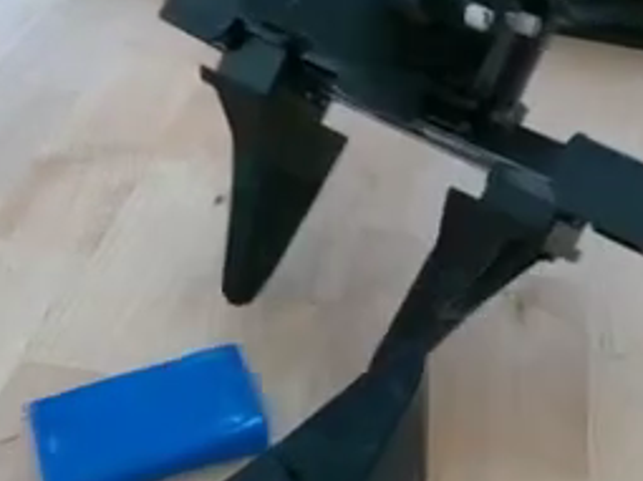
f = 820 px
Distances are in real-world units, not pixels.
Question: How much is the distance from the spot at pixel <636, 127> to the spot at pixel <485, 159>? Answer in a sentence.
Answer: I'd say 0.198 m.

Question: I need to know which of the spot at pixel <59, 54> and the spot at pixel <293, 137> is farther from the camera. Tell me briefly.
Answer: the spot at pixel <59, 54>

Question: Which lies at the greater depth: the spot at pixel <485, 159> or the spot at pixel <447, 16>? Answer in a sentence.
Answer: That's the spot at pixel <485, 159>.

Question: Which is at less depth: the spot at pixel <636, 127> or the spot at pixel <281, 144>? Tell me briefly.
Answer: The spot at pixel <281, 144>, by the look of it.

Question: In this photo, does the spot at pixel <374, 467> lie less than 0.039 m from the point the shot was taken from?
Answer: no

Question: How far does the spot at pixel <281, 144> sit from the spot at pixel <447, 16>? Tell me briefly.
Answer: About 0.093 m, straight-line.

